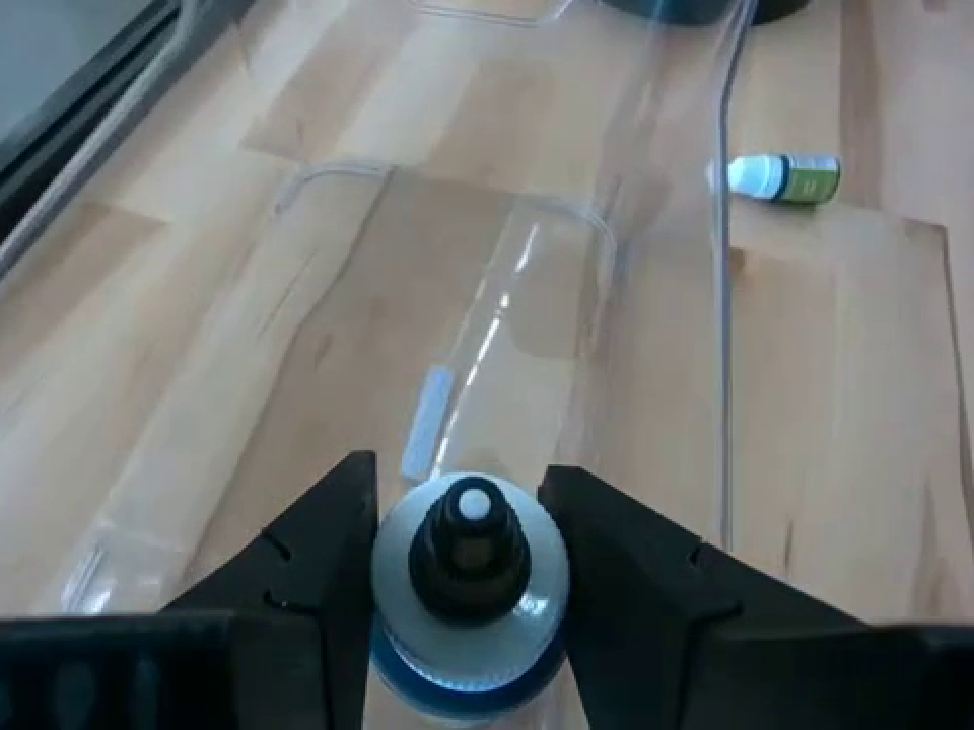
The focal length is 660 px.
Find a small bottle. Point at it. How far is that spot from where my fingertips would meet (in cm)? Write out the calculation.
Where the fingertips would meet: pixel (468, 486), depth ≈ 11.0 cm
Small bottle: pixel (788, 179), depth ≈ 27.3 cm
Forward = object depth - fingertip depth = 27.3 - 11.0 = 16.3 cm
Right of the fingertips ≈ 14.9 cm
Down from the fingertips ≈ -10.0 cm
Total distance = √(forward² + right² + down²) = √(16.3² + 14.9² + (-10.0)²) = 24.2 cm
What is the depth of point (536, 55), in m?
0.345
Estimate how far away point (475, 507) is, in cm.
8.1
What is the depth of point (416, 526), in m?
0.090
